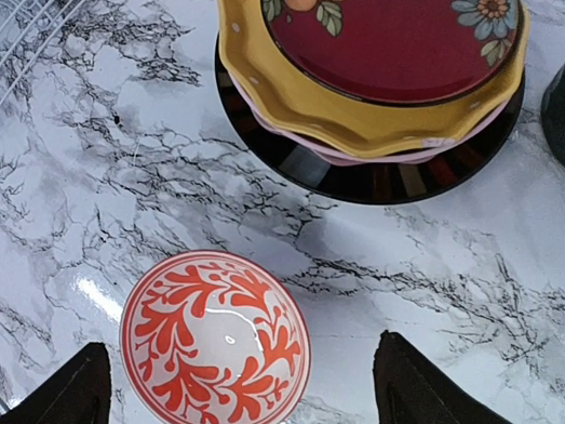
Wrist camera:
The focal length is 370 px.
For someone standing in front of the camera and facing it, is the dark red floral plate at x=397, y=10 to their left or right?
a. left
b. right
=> a
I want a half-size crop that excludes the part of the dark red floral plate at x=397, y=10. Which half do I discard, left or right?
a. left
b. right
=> b
